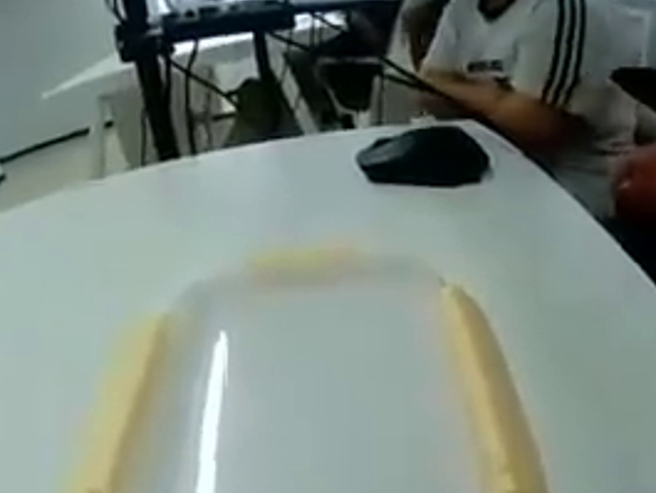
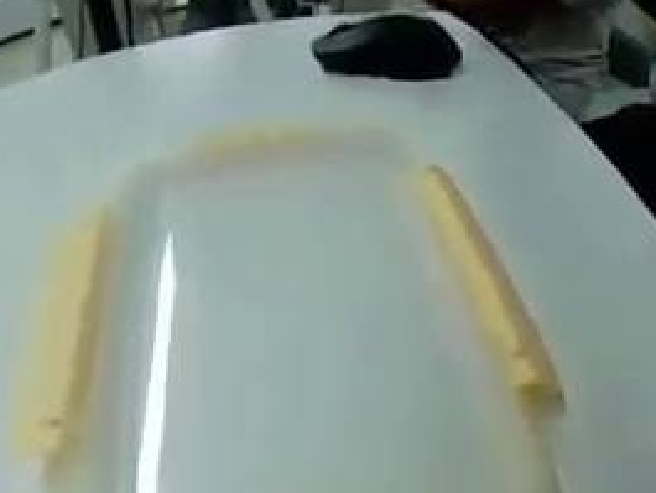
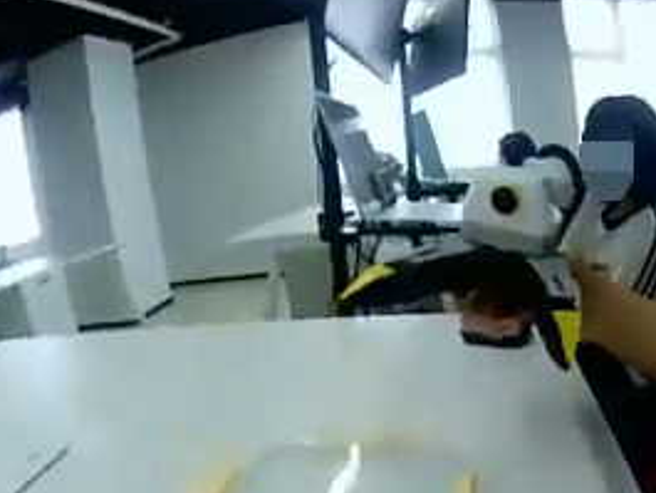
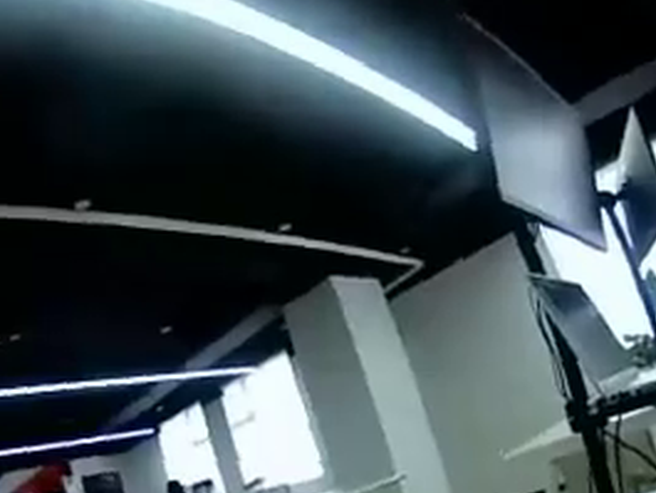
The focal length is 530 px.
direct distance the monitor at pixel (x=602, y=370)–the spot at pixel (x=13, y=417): 626.2 centimeters
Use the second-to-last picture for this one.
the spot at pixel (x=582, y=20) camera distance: 412.6 centimeters
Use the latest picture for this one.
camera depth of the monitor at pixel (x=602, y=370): 78.6 centimeters
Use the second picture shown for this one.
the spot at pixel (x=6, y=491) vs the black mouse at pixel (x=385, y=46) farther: The black mouse at pixel (x=385, y=46)
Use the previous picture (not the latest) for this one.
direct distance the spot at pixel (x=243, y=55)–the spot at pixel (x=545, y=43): 282.8 centimeters
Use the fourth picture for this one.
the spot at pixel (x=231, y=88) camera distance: 266.7 centimeters
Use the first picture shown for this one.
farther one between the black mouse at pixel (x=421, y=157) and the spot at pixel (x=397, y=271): The black mouse at pixel (x=421, y=157)
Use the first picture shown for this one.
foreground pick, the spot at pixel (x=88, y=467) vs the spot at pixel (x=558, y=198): The spot at pixel (x=88, y=467)
